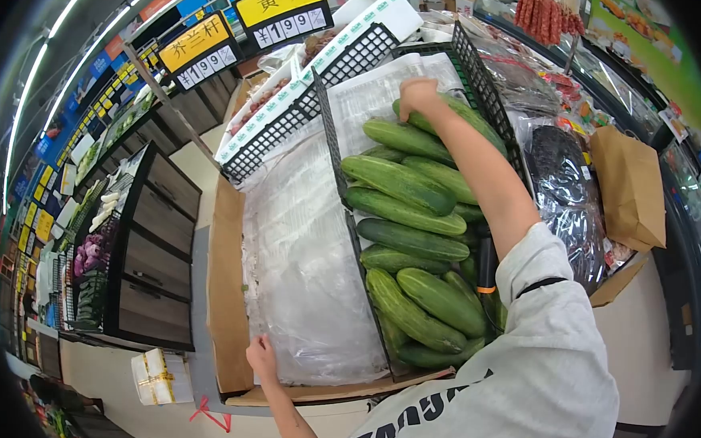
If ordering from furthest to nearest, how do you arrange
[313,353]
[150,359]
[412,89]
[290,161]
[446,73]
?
[150,359], [290,161], [446,73], [313,353], [412,89]

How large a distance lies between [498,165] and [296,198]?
1.821ft

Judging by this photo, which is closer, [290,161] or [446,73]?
[446,73]

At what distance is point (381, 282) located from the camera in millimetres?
433

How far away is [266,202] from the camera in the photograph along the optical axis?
79.9cm

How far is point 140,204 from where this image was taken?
1.340 m

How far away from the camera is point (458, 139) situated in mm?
293

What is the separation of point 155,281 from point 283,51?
167.9 cm

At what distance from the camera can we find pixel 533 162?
423 millimetres

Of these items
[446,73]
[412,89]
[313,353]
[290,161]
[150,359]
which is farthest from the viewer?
[150,359]

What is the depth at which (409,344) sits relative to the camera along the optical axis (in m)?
0.436

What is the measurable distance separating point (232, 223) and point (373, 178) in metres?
0.562

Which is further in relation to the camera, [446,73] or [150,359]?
[150,359]

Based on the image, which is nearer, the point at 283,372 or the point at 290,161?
the point at 283,372

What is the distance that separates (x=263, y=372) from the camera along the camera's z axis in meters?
0.405

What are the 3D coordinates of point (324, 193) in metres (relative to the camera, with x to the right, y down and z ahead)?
(-0.066, -0.064, 0.610)

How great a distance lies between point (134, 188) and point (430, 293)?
6.439ft

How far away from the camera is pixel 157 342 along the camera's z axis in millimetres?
1100

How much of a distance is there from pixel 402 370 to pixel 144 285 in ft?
5.398

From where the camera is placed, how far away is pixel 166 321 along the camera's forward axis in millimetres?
1121

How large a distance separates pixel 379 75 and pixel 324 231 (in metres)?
0.415

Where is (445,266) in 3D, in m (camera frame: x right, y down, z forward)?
(0.195, 0.099, 0.476)

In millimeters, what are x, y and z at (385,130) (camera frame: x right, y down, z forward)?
(68, -171, 452)
